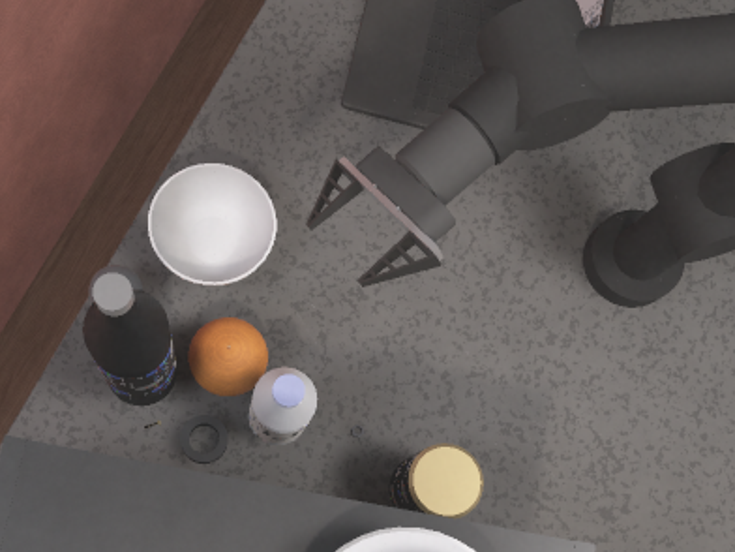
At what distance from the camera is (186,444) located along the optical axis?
956mm

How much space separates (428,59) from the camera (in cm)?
114.3

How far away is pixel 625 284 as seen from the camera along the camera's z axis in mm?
1072

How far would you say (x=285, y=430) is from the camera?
34.97 inches

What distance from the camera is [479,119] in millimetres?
737

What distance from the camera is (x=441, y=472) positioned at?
0.898 meters

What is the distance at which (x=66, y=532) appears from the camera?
2.076ft

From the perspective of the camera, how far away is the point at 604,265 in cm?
107.4

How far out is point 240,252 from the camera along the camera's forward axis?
1.042m

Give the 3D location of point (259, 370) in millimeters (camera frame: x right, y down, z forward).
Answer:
(-111, 98, 954)
